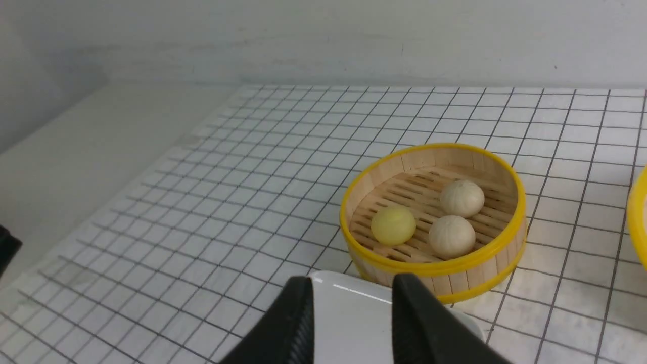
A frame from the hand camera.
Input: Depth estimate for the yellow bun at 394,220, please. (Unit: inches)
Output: about 22.0 in
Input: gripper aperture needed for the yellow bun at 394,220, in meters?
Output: about 0.054 m
